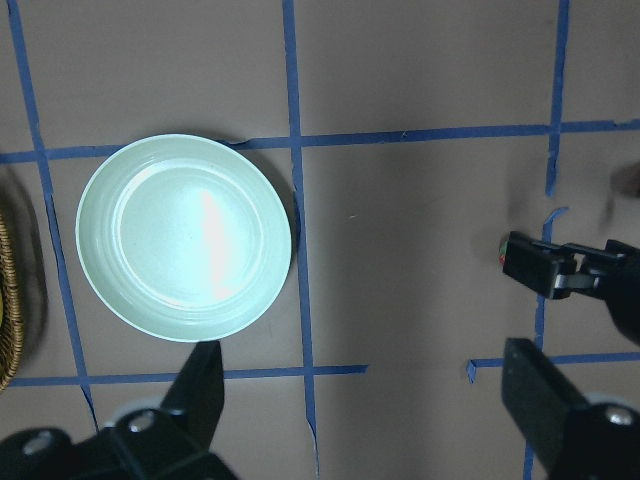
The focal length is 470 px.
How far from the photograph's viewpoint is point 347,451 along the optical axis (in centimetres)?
51.4

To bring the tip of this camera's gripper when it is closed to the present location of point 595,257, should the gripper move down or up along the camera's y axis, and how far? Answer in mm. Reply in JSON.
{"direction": "up", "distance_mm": 24}

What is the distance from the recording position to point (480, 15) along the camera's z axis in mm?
405

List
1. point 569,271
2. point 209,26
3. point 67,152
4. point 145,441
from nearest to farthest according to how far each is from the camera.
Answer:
point 145,441 < point 569,271 < point 209,26 < point 67,152

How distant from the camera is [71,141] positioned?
0.431 m

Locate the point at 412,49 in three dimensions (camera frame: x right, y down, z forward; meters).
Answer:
(0.074, -0.167, 0.412)

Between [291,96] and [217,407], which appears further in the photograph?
[291,96]

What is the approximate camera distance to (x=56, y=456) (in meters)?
0.090

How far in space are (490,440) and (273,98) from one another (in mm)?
425

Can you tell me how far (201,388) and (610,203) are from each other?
0.450 m

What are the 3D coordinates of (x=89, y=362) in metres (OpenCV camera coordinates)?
(-0.249, 0.130, 0.487)

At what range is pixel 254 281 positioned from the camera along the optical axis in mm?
455

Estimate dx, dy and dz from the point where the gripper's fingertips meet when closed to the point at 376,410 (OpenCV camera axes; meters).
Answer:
(0.040, 0.146, 0.342)

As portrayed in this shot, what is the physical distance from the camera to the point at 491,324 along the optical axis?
1.564 ft

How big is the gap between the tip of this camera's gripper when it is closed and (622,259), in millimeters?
279

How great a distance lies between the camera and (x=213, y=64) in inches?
16.31

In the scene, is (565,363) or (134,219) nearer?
(134,219)

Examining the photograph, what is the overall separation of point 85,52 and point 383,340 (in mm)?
388

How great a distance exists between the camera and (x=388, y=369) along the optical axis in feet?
1.604

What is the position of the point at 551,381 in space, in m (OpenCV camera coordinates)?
(0.056, 0.036, 0.116)

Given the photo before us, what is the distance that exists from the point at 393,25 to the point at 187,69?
18.6 cm

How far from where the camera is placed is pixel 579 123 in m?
0.428

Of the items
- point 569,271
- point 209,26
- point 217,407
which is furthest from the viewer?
point 209,26

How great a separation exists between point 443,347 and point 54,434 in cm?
43.1

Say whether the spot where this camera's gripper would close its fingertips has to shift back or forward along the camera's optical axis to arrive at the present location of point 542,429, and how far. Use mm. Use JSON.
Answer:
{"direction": "back", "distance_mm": 41}

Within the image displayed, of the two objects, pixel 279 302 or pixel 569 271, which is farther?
pixel 279 302

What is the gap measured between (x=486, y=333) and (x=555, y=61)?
10.47 inches
